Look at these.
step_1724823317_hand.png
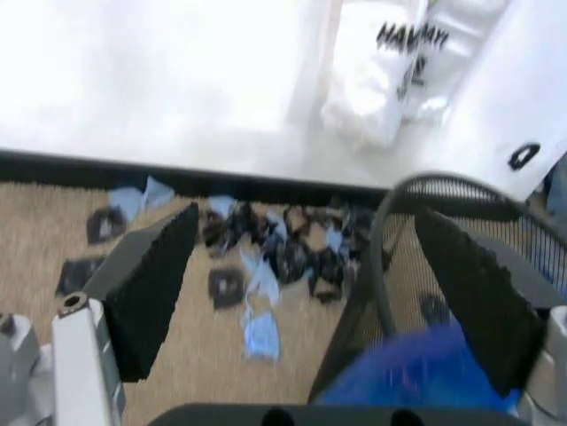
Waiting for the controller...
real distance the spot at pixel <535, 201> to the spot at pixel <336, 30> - 676 mm
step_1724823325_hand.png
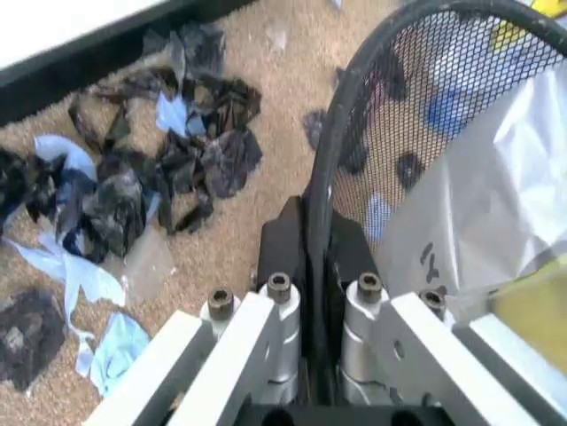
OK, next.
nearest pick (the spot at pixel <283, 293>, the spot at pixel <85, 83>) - The spot at pixel <283, 293>
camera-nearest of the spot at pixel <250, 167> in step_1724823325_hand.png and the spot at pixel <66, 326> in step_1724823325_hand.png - The spot at pixel <66, 326> in step_1724823325_hand.png
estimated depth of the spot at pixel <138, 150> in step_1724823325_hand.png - 336 mm
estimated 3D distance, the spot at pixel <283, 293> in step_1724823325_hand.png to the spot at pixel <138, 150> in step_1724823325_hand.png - 309 mm
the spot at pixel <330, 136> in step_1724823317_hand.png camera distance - 530 mm
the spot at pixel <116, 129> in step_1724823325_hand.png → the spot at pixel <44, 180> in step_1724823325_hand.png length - 82 mm
